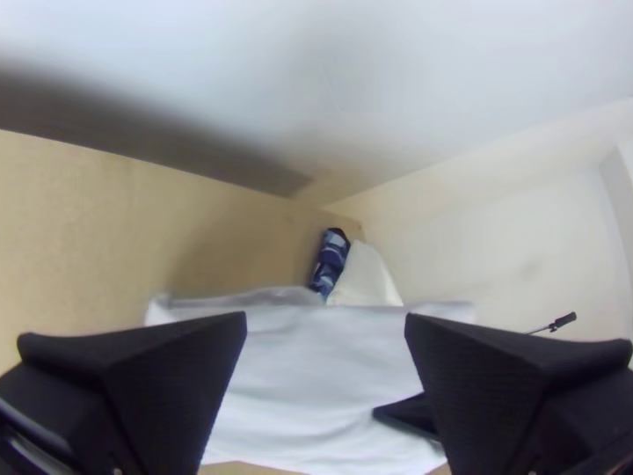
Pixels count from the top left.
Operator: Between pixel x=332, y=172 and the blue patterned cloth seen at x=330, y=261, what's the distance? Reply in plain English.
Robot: In the real scene, pixel x=332, y=172 and the blue patterned cloth seen at x=330, y=261 are separated by 440mm, point to point.
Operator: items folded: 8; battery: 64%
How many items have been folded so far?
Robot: 8 items
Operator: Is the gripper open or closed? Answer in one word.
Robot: Open
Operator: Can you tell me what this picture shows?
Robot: A black two-fingered gripper is held over a white cloth-like item, with a small blue patterned item beyond it and pale tan and white surfaces around.
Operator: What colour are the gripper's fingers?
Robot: Black
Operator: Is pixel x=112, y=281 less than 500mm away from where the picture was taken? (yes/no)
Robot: Yes.
